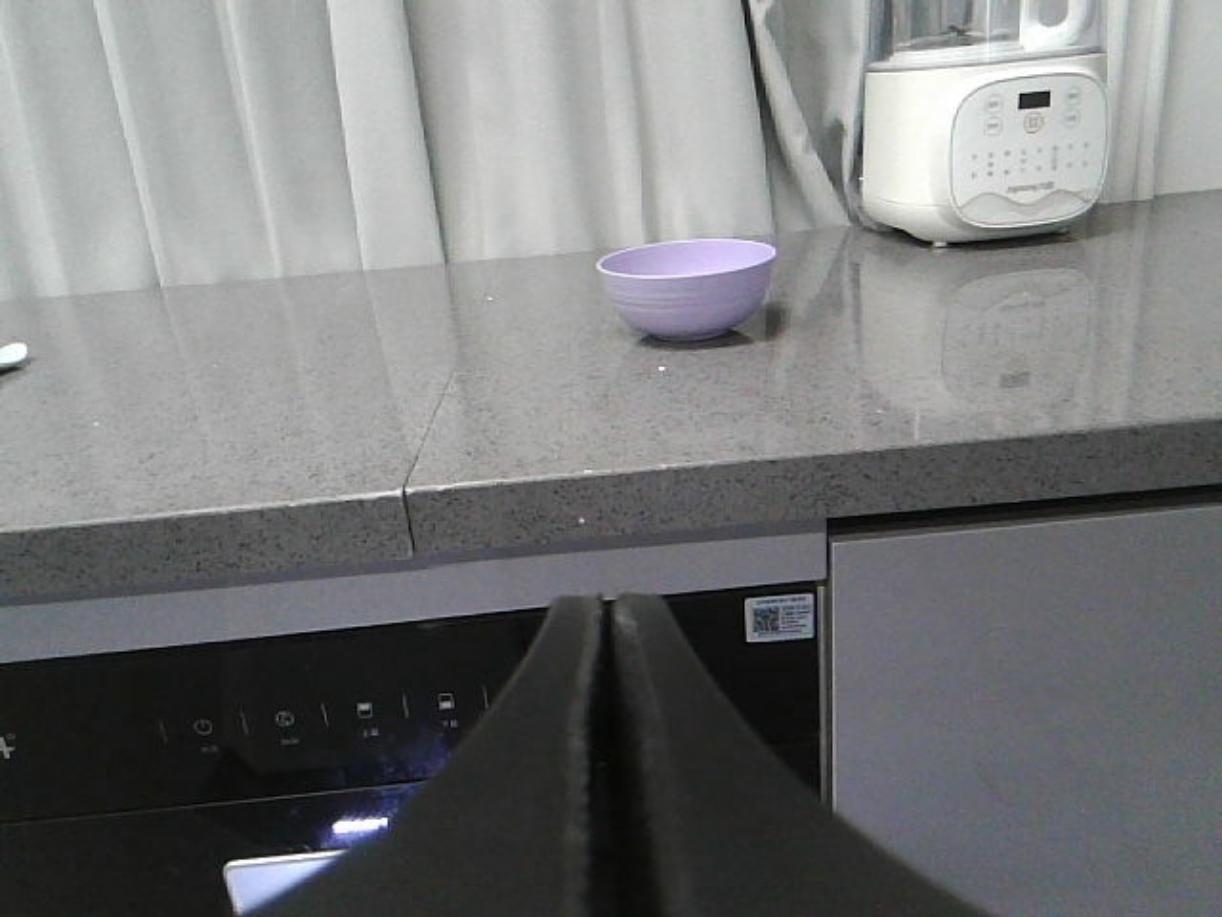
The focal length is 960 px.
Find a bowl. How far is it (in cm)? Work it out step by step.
Position in the image: (680, 291)
Opposite edges: (606, 289), (766, 289)
Size in the image = 766 - 606 = 160 px
Physical size ~ 11.6 cm
Depth = focal length * physical size / size in the image = 960 * 11.6 / 160 = 69.6 cm
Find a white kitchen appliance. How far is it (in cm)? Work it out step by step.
Position in the image: (986, 96)
Opposite edges: (863, 122), (1108, 122)
Size in the image = 1108 - 863 = 245 px
Physical size ~ 22.7 cm
Depth = focal length * physical size / size in the image = 960 * 22.7 / 245 = 88.9 cm
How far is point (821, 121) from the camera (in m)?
1.107
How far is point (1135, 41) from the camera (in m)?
1.038
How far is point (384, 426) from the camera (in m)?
0.600
